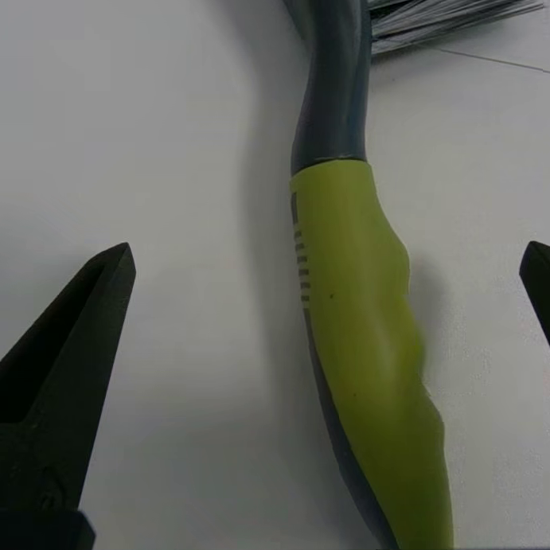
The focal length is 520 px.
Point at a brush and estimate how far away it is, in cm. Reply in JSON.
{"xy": [356, 23], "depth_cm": 13.3}
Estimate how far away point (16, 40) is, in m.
0.171
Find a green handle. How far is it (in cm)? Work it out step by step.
Pixel: (353, 256)
Edge pixels: (319, 369), (422, 348)
Apparent span = √((422 - 319)² + (369 - 348)²) = 105 px
Real span ≈ 2.7 cm
Distance = focal length · real span / apparent span = 520 · 2.7 / 105 = 13.4 cm
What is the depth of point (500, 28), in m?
0.171
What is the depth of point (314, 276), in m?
0.130
